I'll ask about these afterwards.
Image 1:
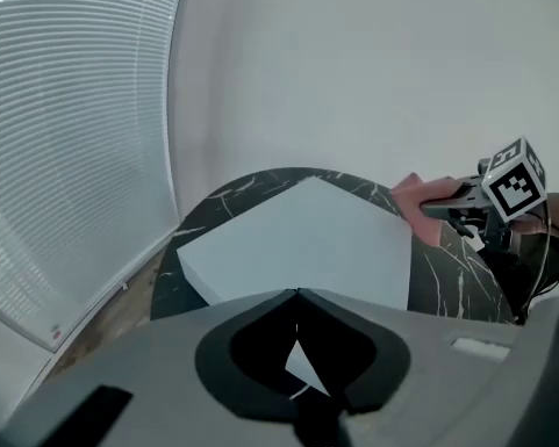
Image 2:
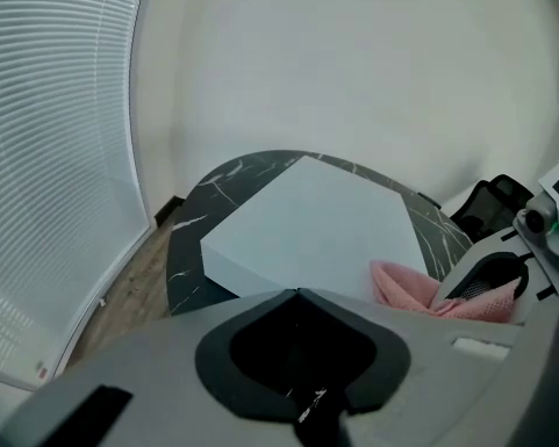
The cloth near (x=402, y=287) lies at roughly 13.3 cm from the camera.
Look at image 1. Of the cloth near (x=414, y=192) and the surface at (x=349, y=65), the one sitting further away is the surface at (x=349, y=65).
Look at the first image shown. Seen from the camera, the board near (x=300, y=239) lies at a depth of 22.8 cm.
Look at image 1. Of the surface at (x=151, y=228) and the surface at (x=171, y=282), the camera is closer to the surface at (x=171, y=282).
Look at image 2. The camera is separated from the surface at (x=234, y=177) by 35.4 cm.
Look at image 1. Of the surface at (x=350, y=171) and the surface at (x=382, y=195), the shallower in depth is the surface at (x=382, y=195).
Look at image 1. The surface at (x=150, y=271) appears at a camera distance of 89.7 cm.
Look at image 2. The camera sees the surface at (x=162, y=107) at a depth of 73.3 cm.
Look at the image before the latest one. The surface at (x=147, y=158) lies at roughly 72.9 cm from the camera.
